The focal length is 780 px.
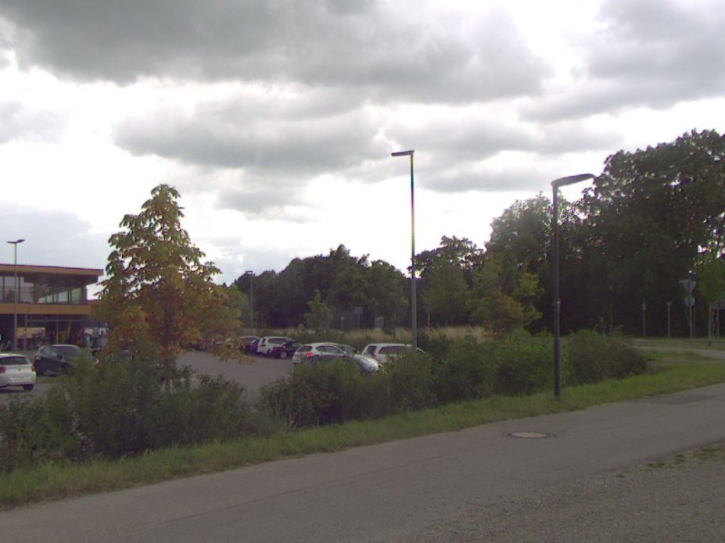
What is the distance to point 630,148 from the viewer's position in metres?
72.0

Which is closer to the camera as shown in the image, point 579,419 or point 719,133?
point 579,419

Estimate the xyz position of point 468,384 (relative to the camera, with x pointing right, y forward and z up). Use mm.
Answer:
(2362, 18575, -2518)

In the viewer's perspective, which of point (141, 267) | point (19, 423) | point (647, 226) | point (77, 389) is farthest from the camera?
point (647, 226)

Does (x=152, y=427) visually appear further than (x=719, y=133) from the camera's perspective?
No

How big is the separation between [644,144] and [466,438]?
218ft

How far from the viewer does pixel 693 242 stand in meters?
73.6

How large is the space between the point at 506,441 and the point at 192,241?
305 inches

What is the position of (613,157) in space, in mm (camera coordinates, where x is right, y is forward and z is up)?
(21364, 73111, 9481)

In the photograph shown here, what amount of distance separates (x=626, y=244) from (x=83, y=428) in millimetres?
62551

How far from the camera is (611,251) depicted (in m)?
70.9

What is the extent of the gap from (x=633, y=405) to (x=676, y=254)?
5478 cm

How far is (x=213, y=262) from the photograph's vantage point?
15.8 metres

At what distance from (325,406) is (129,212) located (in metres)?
6.06

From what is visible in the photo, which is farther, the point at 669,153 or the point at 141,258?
the point at 669,153

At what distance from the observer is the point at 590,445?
984 centimetres

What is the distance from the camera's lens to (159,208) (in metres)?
15.1

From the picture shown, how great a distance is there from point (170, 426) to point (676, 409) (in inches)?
325

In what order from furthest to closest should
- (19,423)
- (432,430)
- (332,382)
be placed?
(332,382) → (432,430) → (19,423)

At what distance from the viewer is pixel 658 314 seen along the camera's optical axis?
71095mm

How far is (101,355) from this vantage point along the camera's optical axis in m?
12.2

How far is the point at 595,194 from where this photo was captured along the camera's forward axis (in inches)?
2861

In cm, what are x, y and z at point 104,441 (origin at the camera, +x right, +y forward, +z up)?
(-473, 1364, -302)
